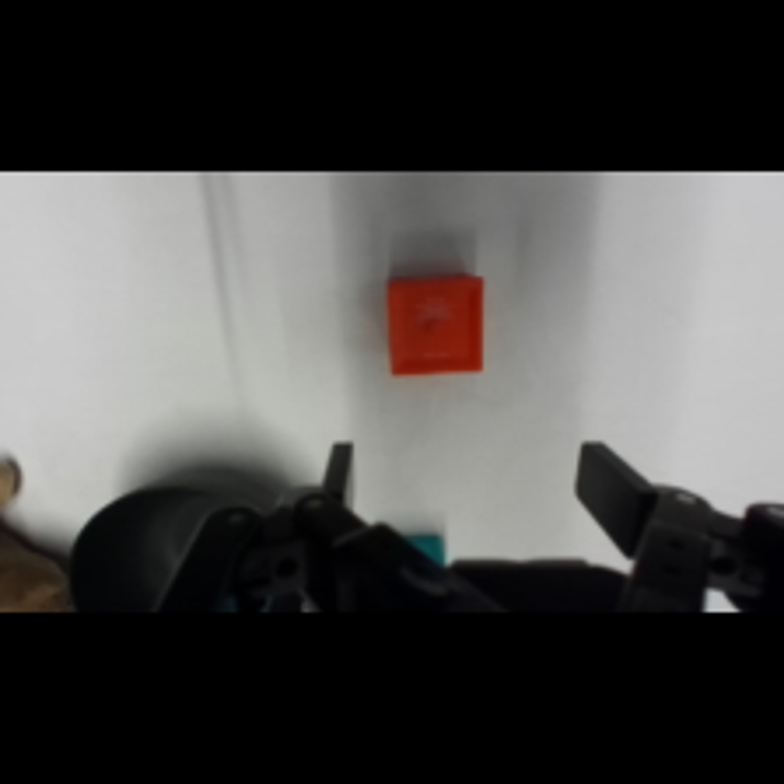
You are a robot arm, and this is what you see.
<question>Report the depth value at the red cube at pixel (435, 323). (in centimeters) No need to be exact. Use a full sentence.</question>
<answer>The camera sees the red cube at pixel (435, 323) at a depth of 25 centimeters.</answer>
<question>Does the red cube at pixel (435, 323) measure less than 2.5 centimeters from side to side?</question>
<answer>no</answer>
